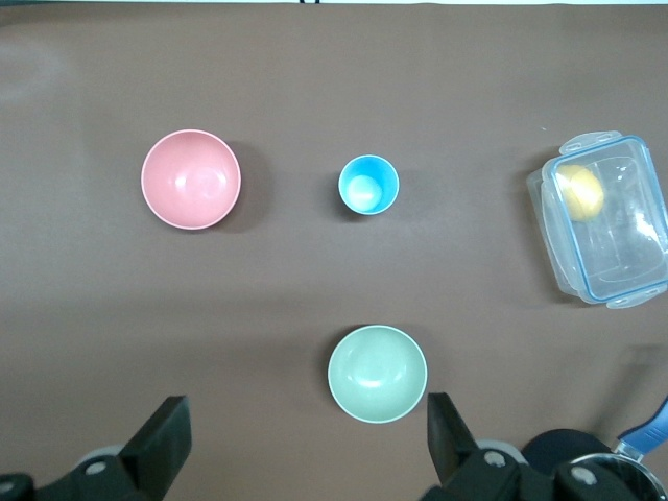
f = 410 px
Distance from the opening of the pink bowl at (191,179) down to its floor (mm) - 31 millimetres
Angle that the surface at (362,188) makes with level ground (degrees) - 2 degrees
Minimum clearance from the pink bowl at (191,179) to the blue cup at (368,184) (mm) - 138 millimetres
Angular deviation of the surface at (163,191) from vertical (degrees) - 50 degrees
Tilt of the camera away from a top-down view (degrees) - 1 degree
